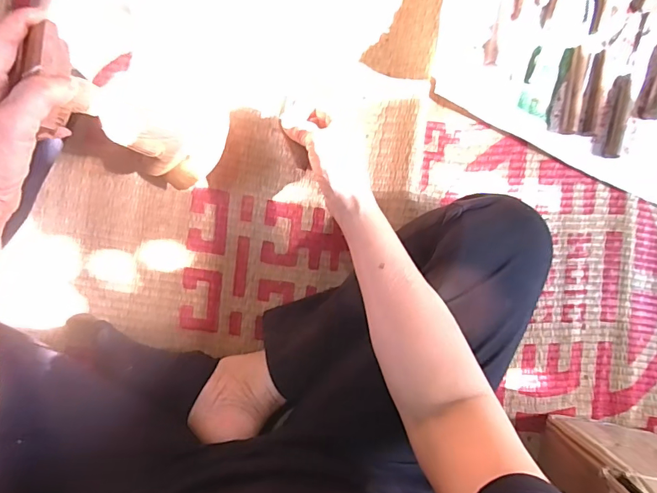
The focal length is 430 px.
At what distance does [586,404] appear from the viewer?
53.9 cm

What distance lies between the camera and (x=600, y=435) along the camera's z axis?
1.575 feet

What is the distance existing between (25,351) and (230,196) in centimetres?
24.3

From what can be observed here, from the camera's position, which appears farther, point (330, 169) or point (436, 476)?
point (330, 169)

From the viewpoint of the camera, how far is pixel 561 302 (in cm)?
53.3

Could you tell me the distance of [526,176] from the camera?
0.526 m

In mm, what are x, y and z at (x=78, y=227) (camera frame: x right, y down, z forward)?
(-281, -22, 512)

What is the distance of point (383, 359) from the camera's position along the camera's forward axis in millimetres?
378

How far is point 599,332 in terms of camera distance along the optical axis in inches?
21.13

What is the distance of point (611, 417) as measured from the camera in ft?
1.763

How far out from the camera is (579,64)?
1.664ft

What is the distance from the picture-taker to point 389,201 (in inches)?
20.44

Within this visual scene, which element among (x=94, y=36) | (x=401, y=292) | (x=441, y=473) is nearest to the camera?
(x=441, y=473)

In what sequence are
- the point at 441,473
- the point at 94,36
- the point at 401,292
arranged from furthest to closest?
1. the point at 94,36
2. the point at 401,292
3. the point at 441,473

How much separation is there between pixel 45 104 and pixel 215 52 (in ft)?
0.819

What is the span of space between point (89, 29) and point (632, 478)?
694 millimetres

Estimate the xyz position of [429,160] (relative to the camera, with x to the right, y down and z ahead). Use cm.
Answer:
(12.5, -10.6, 52.3)

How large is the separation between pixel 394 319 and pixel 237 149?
282mm

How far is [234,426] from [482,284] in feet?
0.949

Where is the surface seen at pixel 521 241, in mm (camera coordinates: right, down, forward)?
(184, -4, 400)

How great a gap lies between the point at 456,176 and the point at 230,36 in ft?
1.040

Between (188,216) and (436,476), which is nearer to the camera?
(436,476)

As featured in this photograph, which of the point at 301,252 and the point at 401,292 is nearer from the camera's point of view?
the point at 401,292
